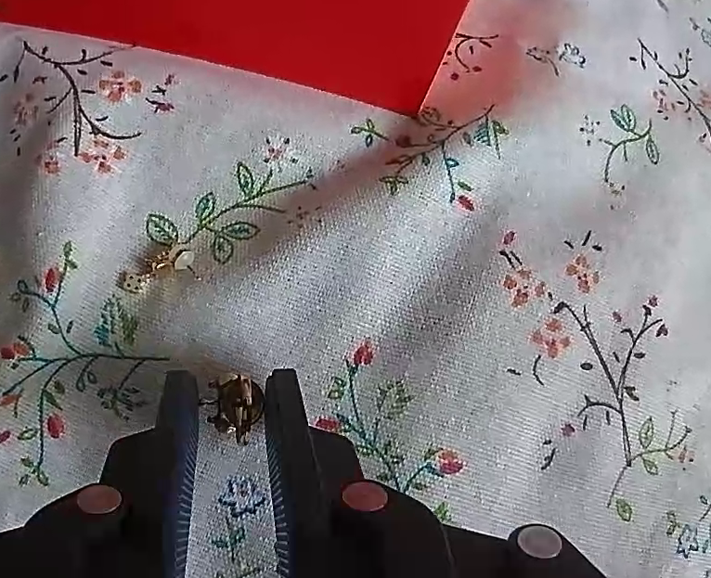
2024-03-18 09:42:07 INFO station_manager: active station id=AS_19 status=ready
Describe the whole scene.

A black gripper reaches in from the bottom of the view over a wrinkled white cloth printed with colourful flowers and leafy sprigs. One small gold-coloured piece of jewellery sits between its jaws, and another lies on the cloth to the upper left. A flat, bright red object covers part of the cloth at the top.

Please verify whether the lens is less than 29 centimeters from the spot at pixel column 686, row 402.

yes

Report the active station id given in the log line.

The active station id is AS_19.

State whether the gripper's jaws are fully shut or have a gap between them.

Open, with a gap

Let me know the depth of the gold earring at pixel column 231, row 406. (in cm)

12.4 centimeters

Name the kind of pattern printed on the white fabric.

Floral, with sprigs and leaves

